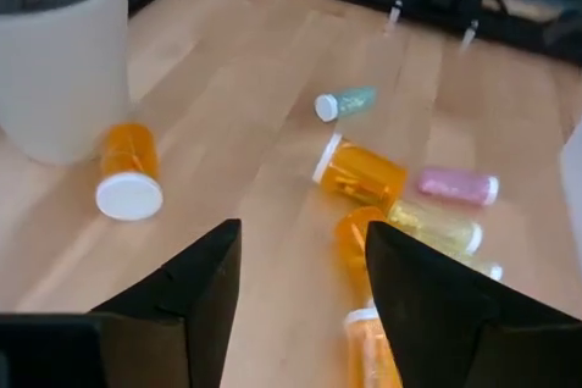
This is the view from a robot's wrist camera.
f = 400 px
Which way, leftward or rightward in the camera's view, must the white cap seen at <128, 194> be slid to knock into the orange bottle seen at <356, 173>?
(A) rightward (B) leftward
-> A
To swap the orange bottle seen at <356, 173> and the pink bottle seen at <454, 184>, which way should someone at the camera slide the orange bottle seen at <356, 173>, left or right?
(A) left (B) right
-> B
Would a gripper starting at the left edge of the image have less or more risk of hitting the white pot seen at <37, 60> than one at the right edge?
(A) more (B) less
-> A
